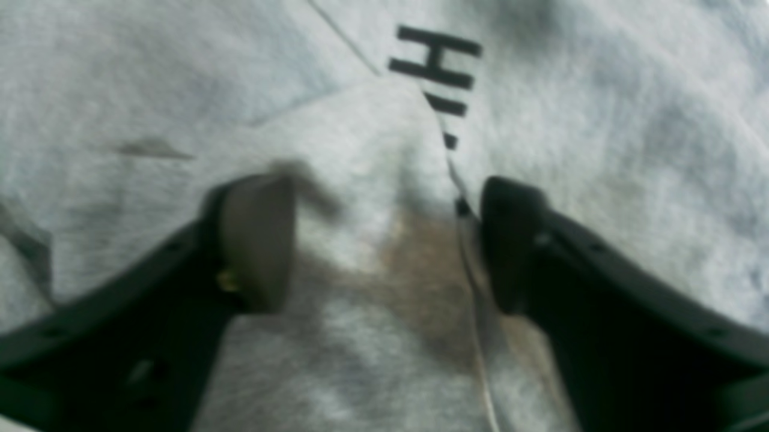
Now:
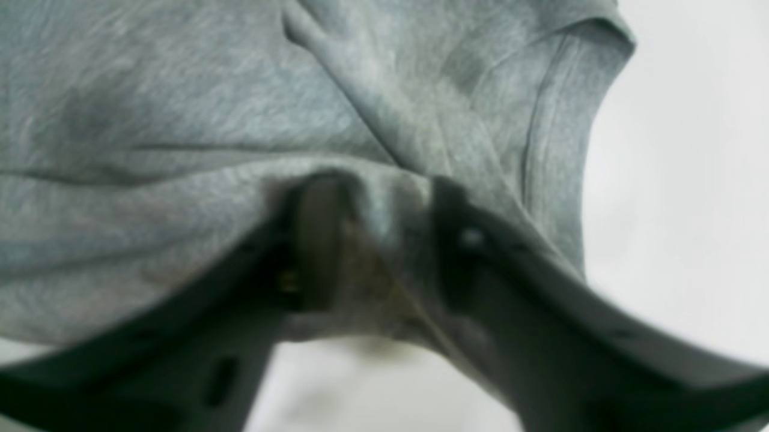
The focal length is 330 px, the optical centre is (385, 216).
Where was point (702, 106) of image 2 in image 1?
out of view
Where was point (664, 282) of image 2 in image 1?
out of view
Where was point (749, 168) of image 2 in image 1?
out of view
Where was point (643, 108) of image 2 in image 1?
out of view
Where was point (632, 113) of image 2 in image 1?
out of view
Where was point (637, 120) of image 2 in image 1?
out of view
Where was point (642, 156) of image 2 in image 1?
out of view
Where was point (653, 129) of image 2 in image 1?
out of view
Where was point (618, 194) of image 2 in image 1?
out of view
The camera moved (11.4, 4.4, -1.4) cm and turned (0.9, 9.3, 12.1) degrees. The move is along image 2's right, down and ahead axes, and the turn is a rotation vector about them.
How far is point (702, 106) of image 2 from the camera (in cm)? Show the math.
In image 1: out of view, so can't triangulate
Estimated depth ≈ 17.8 cm
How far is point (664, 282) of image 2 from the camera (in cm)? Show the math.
In image 1: out of view, so can't triangulate
Estimated depth ≈ 17.1 cm
